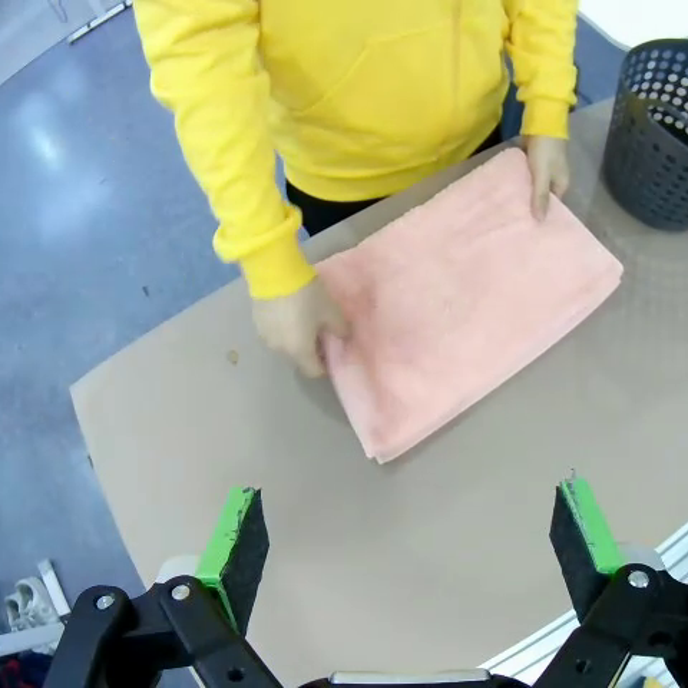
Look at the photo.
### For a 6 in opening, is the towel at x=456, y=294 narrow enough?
No.

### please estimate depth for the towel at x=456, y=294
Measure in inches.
25.7 in.

